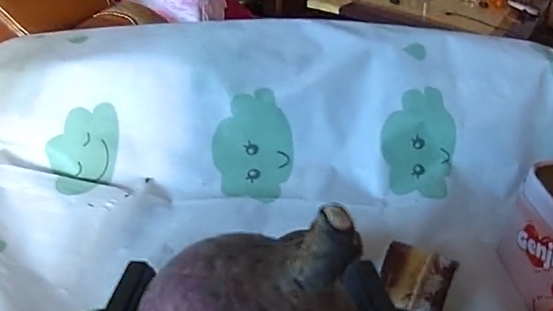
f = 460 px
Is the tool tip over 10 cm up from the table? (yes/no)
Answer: no
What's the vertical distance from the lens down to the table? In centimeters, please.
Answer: It's 15.9 cm up.
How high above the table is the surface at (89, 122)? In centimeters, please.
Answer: Its height is 1.9 cm.
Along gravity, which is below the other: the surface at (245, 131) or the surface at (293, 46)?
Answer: It's the surface at (245, 131).
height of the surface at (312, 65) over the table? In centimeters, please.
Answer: It's 4.4 cm up.
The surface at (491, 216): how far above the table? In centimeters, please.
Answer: Its height is 0.0 cm.
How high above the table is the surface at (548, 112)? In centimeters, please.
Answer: Its height is 3.5 cm.
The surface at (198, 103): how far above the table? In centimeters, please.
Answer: It's 2.8 cm up.
